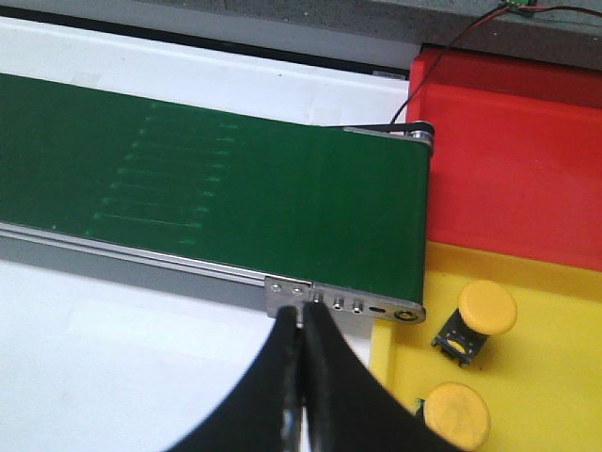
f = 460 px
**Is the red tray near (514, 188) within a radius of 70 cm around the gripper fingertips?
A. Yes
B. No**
A

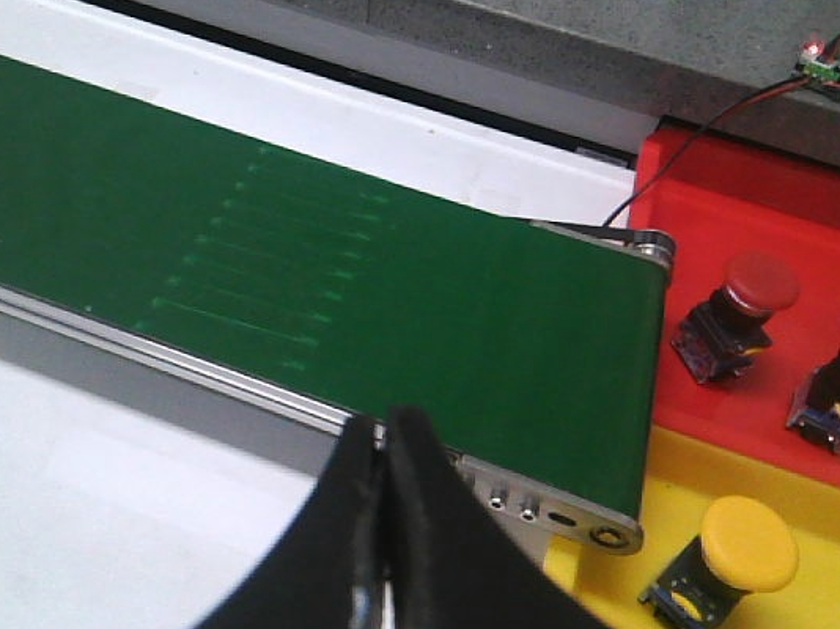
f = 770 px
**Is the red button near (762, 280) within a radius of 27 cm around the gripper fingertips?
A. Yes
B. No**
B

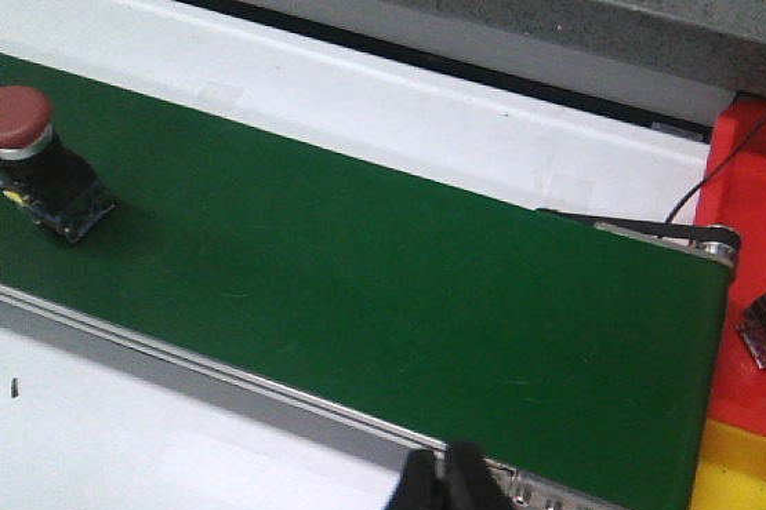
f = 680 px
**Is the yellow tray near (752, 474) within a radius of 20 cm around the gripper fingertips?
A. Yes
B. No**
B

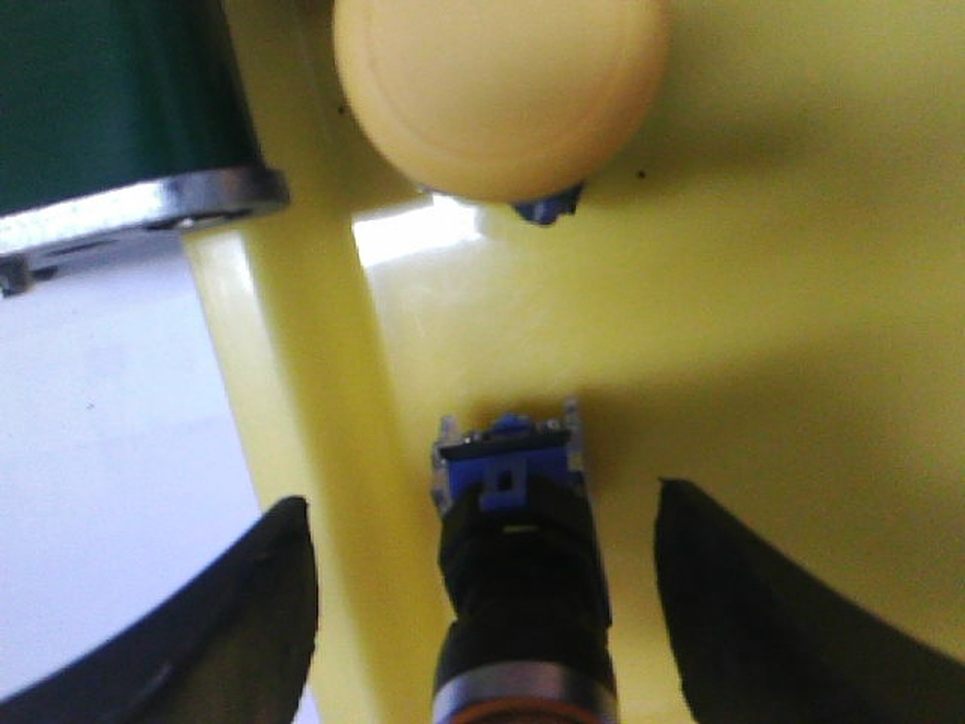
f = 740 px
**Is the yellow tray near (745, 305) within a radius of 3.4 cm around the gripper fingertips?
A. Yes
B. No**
B

